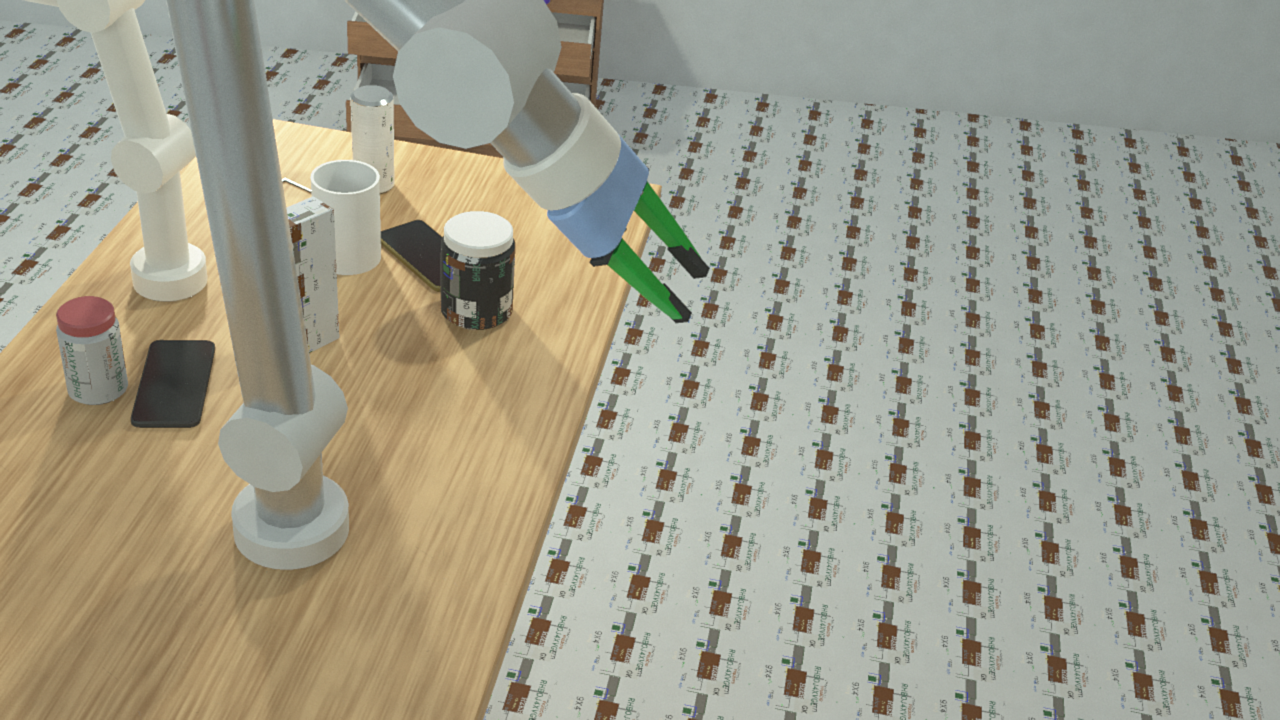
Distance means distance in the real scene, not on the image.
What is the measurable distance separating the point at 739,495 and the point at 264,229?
5.960 feet

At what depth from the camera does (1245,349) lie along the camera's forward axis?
3.463m

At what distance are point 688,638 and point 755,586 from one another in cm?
18.6

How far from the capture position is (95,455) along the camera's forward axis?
4.860ft

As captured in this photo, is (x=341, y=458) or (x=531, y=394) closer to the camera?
(x=341, y=458)

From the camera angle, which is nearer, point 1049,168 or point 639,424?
point 639,424

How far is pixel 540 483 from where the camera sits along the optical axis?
150.6 centimetres

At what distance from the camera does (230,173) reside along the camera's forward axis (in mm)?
1156

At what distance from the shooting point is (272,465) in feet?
4.292

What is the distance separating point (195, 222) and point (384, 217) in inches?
9.10

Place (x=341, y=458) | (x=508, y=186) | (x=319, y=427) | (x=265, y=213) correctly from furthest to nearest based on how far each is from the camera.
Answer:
(x=508, y=186) → (x=341, y=458) → (x=319, y=427) → (x=265, y=213)

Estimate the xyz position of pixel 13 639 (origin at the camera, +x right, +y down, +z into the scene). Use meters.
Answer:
(-0.545, 0.243, 1.286)

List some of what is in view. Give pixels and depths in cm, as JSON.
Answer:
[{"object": "phone", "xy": [416, 250], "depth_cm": 181.2}, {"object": "mug", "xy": [351, 212], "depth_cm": 172.1}]

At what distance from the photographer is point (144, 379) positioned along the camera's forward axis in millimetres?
1570

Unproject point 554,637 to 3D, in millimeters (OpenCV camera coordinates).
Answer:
(-148, 481, 2564)

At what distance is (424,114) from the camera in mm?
954

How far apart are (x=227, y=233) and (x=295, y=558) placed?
337 mm

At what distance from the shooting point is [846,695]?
2.518m
